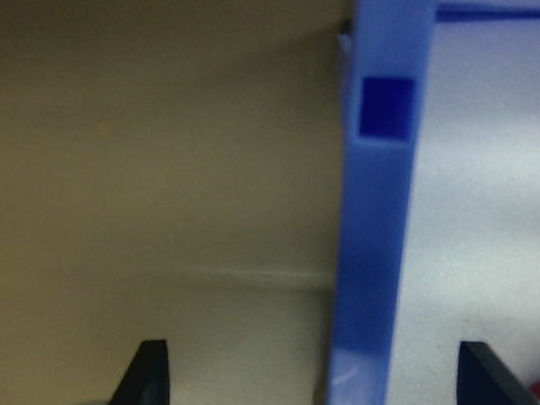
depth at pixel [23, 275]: 26 cm
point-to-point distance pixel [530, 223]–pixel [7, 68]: 24 cm
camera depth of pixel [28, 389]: 29 cm
